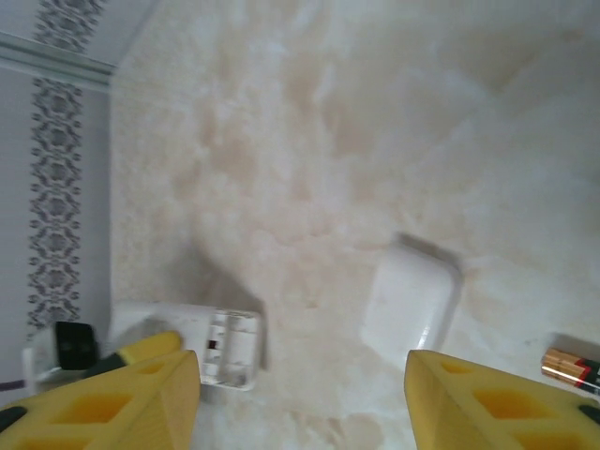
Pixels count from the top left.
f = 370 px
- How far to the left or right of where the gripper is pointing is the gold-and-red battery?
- 0.091 metres right or so.
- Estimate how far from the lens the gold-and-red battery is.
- Roughly 0.119 metres.
